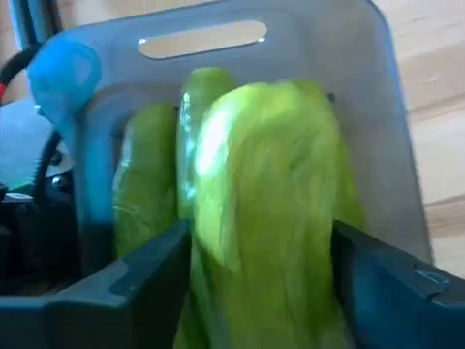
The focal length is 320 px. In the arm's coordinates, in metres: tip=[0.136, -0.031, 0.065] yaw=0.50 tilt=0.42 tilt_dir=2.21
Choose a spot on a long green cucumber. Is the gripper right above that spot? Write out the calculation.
Long green cucumber: at (265, 174)
Going straight down, the gripper lands at: (258, 232)
Offset right in the image ≈ 0.002 m
Offset up in the image ≈ 0.018 m
Image right, in the arm's axes = (cos(yaw), sin(yaw)) = (cos(0.50), sin(0.50)) = (0.878, 0.479)
Image up, in the arm's axes = (-sin(yaw), cos(yaw)) = (-0.479, 0.878)
Move = offset right * image right + offset up * image up = 0.002 * (0.878, 0.479) + 0.018 * (-0.479, 0.878) = (-0.007, 0.017) m
New position = tip + move = (0.136, -0.031) + (-0.007, 0.017) = (0.129, -0.014) m
Length of the move = sqrt((-0.007)^2 + 0.017^2) = 0.018 m
Lined up (within 0.02 m)? 0.018 < 0.02, so yes
